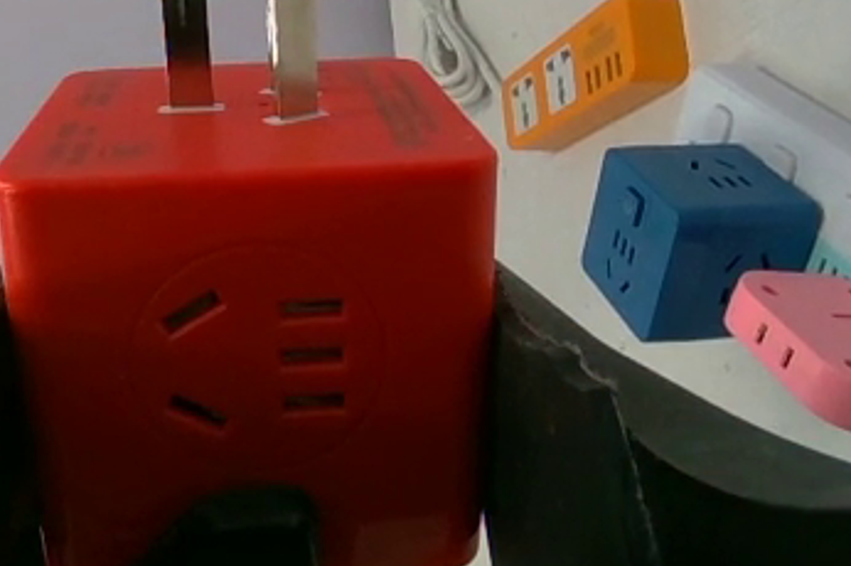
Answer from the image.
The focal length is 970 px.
> If the two objects were actually the same size, which would look smaller in the image, the smooth orange plastic power strip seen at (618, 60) or the plug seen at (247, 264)?
The smooth orange plastic power strip
> Suppose the smooth orange plastic power strip is pushed on its left side, camera view. Does it slide toward the plug?
No
> To drag a selection box from the center of the plug to the center of the smooth orange plastic power strip in top-origin pixel coordinates, would the y displacement be negative or positive?
Negative
> At a constant speed, which of the smooth orange plastic power strip or the plug would the camera reach sooner if heading straight for it?
The plug
> If a pointer moved straight across the picture from right to left, would it pass the plug before the smooth orange plastic power strip?
No
